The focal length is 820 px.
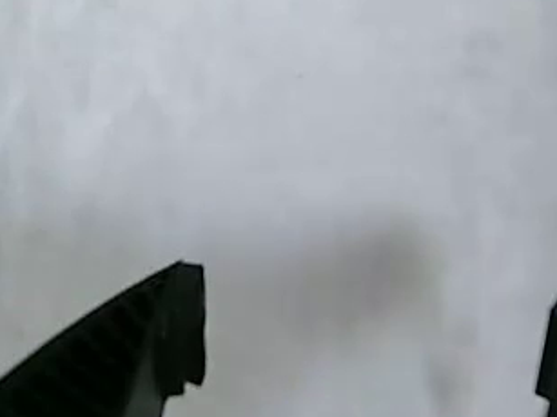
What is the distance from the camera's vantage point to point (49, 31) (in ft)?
0.54

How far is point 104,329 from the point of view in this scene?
0.366 feet

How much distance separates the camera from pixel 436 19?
15.9cm

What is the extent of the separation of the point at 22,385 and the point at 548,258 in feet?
0.31

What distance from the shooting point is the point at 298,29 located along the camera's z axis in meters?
0.16

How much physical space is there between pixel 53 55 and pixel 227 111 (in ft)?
0.12

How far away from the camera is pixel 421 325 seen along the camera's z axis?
0.487 ft

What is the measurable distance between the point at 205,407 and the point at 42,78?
0.237 ft

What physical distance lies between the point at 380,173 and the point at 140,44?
0.178 feet

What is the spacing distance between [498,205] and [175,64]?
0.07m

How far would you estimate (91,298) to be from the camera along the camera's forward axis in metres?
0.15

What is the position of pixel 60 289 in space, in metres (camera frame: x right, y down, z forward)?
(-0.041, 0.015, 0.154)

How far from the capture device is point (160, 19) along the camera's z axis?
0.535ft

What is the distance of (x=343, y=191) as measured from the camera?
15.4 cm

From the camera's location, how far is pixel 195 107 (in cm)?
15.9

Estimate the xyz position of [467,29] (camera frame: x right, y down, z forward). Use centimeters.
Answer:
(3.6, -3.4, 15.8)

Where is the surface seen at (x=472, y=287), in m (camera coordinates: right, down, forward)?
(0.035, 0.014, 0.149)

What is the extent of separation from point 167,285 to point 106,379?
0.074ft
